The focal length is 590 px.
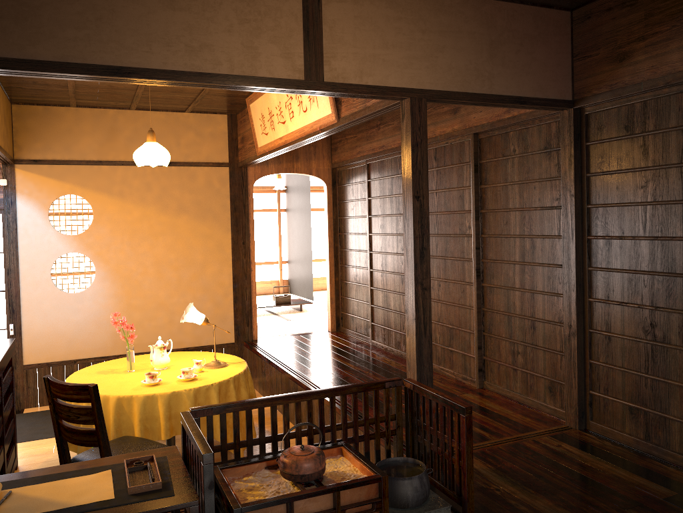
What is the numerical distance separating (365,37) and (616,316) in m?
2.17

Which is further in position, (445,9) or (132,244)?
(132,244)

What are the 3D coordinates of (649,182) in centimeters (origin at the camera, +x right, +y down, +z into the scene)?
(170, -31, 326)

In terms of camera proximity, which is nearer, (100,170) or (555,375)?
(555,375)

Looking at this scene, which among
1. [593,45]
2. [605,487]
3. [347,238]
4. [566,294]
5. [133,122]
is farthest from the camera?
[347,238]

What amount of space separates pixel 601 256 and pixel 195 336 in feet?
14.8

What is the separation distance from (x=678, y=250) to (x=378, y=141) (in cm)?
344

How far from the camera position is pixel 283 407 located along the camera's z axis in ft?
9.49

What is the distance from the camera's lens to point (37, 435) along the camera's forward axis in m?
5.14

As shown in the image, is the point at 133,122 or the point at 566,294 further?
the point at 133,122

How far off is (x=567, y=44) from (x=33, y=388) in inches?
225

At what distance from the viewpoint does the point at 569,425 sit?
3765mm

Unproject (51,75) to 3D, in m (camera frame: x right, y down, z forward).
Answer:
(-1.24, -0.70, 2.54)

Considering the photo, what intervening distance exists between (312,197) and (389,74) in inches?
518

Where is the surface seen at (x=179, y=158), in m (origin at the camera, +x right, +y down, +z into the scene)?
(-1.78, -0.89, 6.49)

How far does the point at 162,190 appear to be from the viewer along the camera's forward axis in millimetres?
6429

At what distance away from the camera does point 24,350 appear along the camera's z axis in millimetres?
5923

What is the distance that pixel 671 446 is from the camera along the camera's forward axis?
3.19 m

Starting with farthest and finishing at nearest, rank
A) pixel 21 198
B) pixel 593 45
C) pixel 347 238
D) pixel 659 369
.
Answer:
1. pixel 347 238
2. pixel 21 198
3. pixel 593 45
4. pixel 659 369

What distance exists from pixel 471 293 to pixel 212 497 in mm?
3005

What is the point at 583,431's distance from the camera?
3.68 m

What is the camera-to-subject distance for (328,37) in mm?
3003

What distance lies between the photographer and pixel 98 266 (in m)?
6.19
